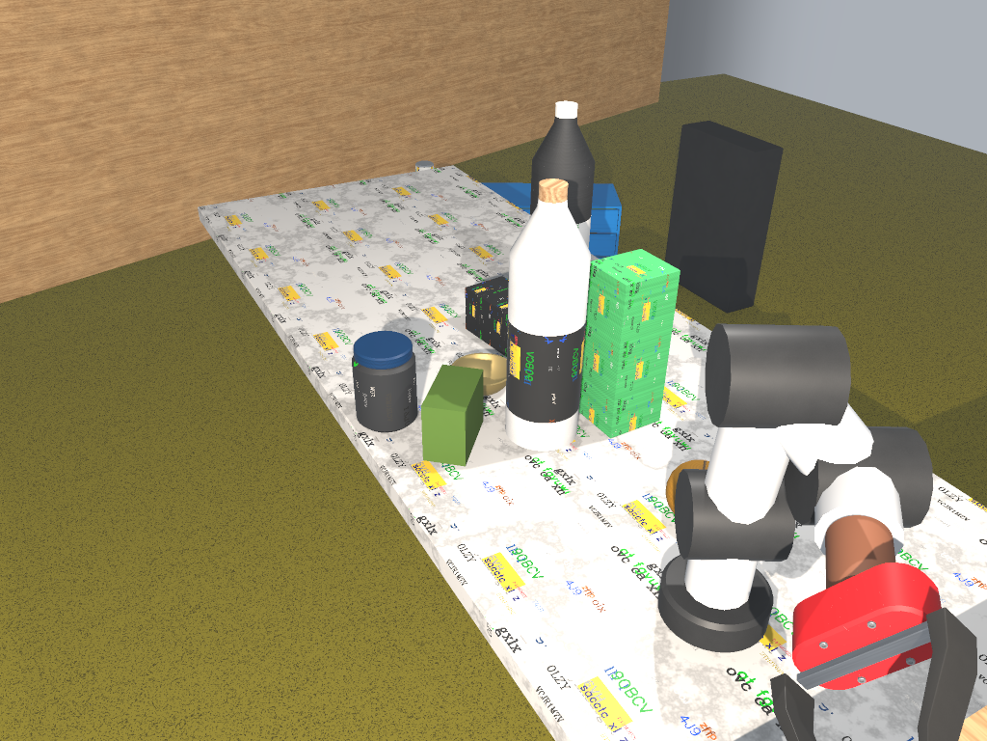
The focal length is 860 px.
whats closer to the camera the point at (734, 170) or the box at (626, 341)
The box at (626, 341) sits closer.
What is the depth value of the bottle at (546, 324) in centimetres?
The depth is 92.2 cm.
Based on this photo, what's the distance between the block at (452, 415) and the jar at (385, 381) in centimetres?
I'd say 9.8 cm.
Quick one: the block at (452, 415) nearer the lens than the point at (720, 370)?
nope
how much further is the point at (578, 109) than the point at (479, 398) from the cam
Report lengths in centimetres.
My estimate is 446.3 cm.
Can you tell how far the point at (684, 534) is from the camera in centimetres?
About 73.3 cm from the camera.
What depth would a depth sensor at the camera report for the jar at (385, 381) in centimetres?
The jar at (385, 381) sits about 99.3 cm away.
